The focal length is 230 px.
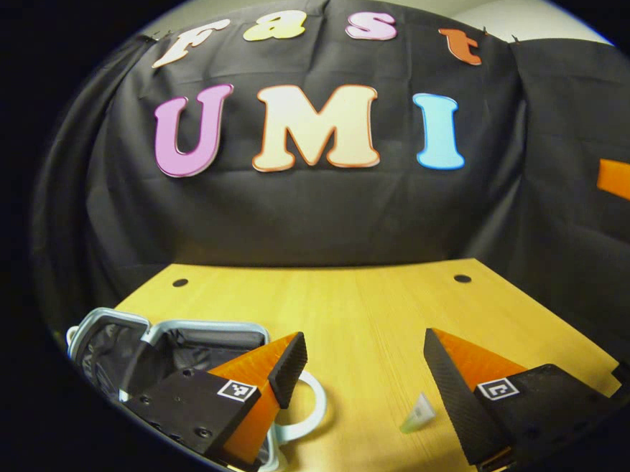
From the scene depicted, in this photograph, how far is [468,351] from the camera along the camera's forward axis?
90mm

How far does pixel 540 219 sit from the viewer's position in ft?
1.457

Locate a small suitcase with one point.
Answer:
(123, 346)

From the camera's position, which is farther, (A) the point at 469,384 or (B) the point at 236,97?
(B) the point at 236,97

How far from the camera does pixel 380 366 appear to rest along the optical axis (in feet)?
0.993

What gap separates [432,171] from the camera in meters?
0.551

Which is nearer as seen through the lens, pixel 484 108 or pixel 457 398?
pixel 457 398

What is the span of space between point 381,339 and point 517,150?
0.767 meters

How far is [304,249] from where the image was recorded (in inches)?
25.77

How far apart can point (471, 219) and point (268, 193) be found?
611 millimetres

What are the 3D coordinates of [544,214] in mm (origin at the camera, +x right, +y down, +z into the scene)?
(671, -76, 426)

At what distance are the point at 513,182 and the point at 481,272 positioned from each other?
37.2 centimetres

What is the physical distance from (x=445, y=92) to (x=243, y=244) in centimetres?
80.0

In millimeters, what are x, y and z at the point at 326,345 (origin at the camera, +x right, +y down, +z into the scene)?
(11, 220, 368)

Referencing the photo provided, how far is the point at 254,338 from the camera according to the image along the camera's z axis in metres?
0.311

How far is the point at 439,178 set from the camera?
0.554 m

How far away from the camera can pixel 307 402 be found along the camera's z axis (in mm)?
239

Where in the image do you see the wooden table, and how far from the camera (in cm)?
(367,310), 46.1 cm

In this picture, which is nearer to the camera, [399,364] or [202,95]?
[399,364]
